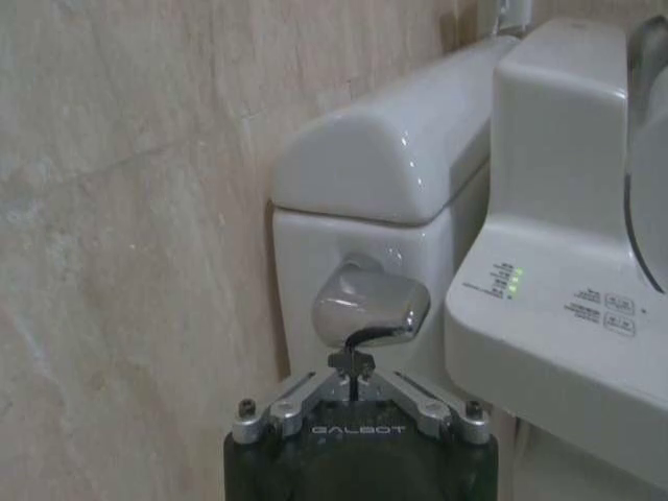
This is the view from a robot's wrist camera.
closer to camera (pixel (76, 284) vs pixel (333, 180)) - Pixel (76, 284).
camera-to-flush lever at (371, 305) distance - 19.7 centimeters.
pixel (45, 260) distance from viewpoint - 17.5 centimeters.
